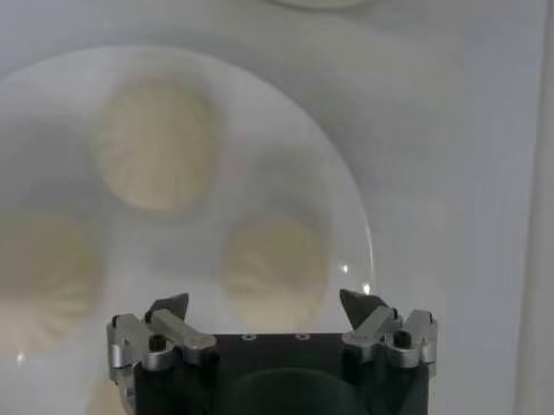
<question>How far away does the spot at 208,320 sit from the point where this was shot?</question>
<answer>about 10.2 in</answer>
<question>How far away does the spot at 468,187 sit from the point where this was shot?</question>
<answer>about 14.0 in</answer>
<question>How far away does the spot at 520,224 sit from the point where this was shot?</question>
<answer>about 14.9 in</answer>
<question>How far away does the spot at 207,64 sit from the point where this was shot?</question>
<answer>about 9.5 in</answer>
<question>How far away does the spot at 131,217 sit from the point where this was shot?</question>
<answer>about 9.4 in</answer>
<question>How far away does the spot at 525,290 sit from the point where this was shot?</question>
<answer>about 15.0 in</answer>
<question>distance from the spot at 520,224 to the spot at 207,64?</question>
<answer>about 13.2 in</answer>
